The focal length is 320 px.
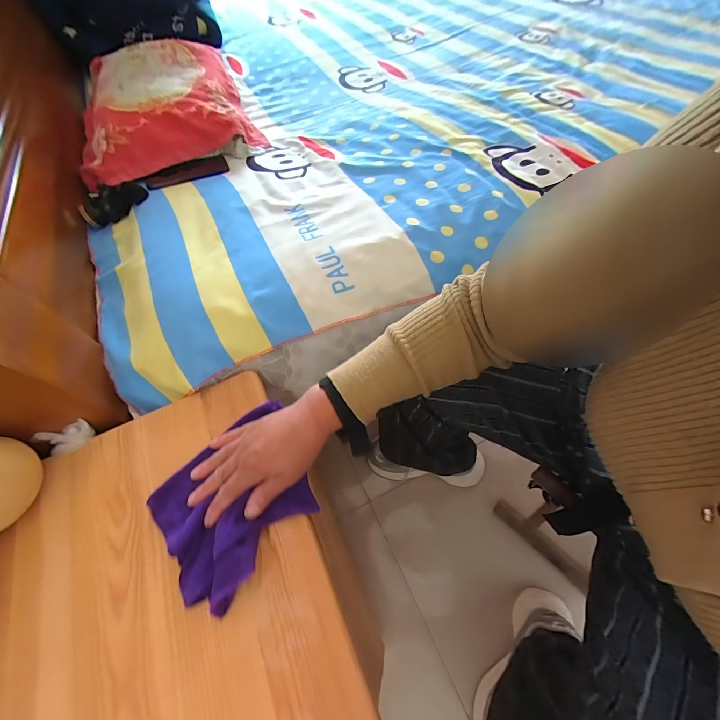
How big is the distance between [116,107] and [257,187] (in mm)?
332

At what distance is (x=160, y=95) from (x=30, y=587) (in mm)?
850

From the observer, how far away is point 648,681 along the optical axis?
0.938 ft

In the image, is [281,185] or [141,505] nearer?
[141,505]

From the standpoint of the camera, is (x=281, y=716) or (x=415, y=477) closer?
(x=281, y=716)

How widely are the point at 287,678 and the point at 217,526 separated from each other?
0.461ft

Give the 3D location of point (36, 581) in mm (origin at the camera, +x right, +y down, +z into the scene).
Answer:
(-332, 227, 331)

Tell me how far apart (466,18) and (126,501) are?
1.408 metres

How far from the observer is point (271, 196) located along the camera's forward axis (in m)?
0.590

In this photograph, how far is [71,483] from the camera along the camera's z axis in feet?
1.243

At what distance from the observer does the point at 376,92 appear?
83.7cm

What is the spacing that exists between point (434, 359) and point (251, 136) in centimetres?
70.8

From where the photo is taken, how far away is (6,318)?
1.105 feet

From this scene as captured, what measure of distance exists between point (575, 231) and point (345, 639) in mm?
683

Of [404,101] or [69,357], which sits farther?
[404,101]

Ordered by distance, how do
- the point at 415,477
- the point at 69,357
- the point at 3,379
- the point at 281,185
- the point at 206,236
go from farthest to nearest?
the point at 415,477
the point at 281,185
the point at 206,236
the point at 69,357
the point at 3,379

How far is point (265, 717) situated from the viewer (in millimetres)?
263

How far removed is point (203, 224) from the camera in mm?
543

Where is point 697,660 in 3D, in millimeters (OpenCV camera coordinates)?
(293, 260, 280)

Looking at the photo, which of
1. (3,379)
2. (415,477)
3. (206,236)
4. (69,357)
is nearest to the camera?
(3,379)

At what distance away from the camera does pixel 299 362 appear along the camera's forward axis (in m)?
0.471

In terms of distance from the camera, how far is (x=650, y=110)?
0.634 metres

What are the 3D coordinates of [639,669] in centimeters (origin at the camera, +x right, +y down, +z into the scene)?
(25.7, 28.4, 29.6)
